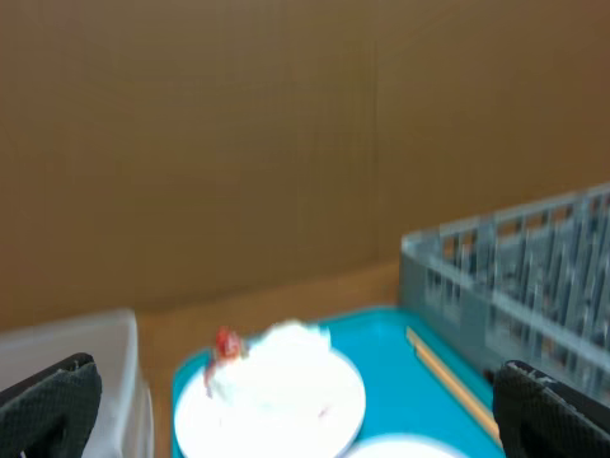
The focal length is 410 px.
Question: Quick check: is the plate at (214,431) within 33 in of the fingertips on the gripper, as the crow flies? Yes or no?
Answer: Yes.

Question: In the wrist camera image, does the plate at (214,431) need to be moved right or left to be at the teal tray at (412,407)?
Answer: Right.

